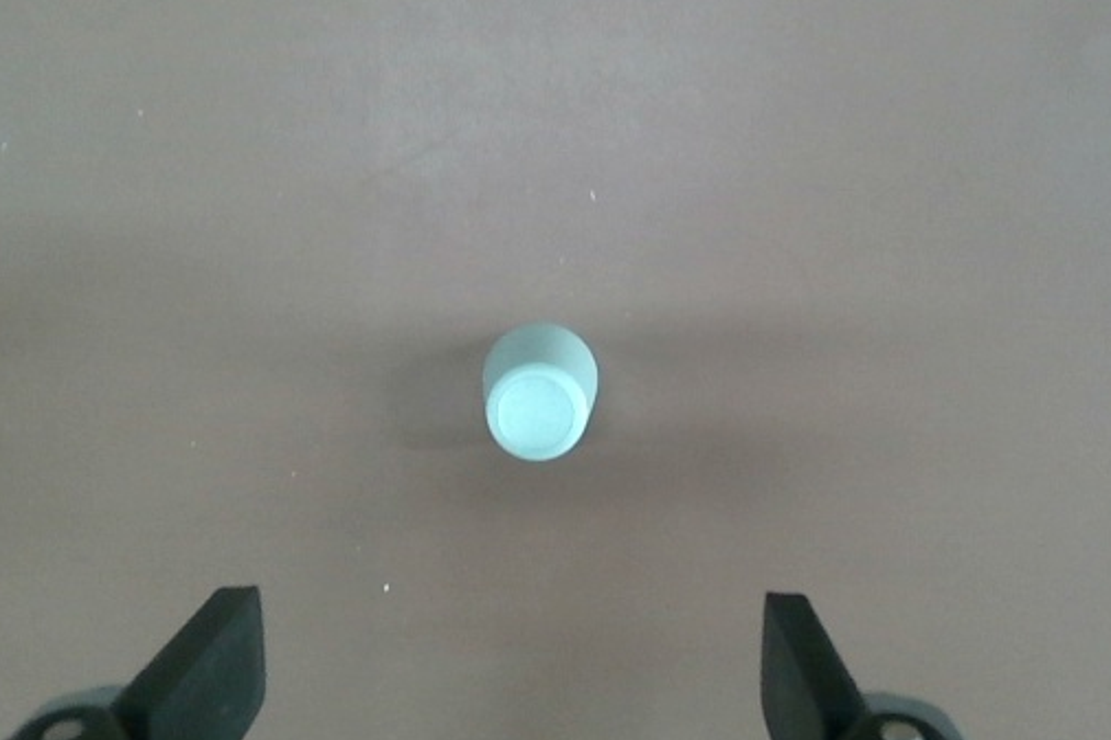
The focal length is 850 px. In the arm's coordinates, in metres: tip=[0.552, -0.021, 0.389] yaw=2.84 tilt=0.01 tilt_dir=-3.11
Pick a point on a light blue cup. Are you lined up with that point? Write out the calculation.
Light blue cup: pixel (541, 367)
Going straight down, the gripper lands at: (548, 337)
Gap right in the image ≈ -0.003 m
Gap up in the image ≈ -0.009 m
Image right, in the arm's axes = (cos(yaw), sin(yaw)) = (cos(2.84), sin(2.84)) = (-0.955, 0.297)
Image up, in the arm's axes = (-sin(yaw), cos(yaw)) = (-0.297, -0.955)
Move = gap right × image right + gap up × image up = -0.003 × (-0.955, 0.297) + (-0.009) × (-0.297, -0.955) = (0.006, 0.008) m
Target = tip + move = (0.552, -0.021) + (0.006, 0.008) = (0.558, -0.013) m
Length of the move = √(0.006² + 0.008²) = 0.010 m
Lined up (within 0.02 m)? 0.010 < 0.02, so yes
